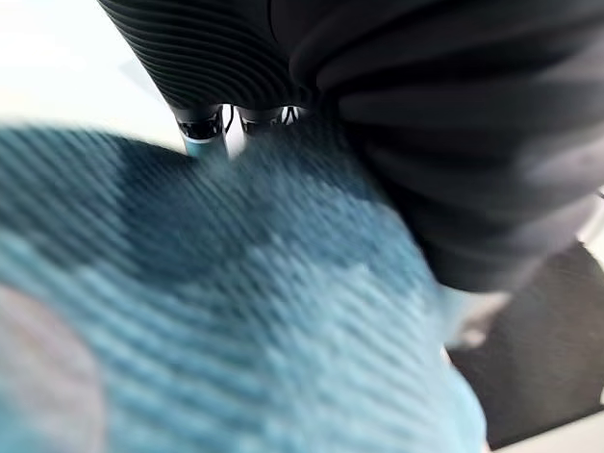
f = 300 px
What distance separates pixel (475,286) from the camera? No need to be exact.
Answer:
approximately 0.07 metres
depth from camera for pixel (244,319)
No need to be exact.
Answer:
approximately 0.05 metres
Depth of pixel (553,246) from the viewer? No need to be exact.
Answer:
approximately 0.06 metres
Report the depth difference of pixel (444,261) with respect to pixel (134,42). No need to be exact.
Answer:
approximately -0.03 metres
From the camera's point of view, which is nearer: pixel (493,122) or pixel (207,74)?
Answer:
pixel (493,122)
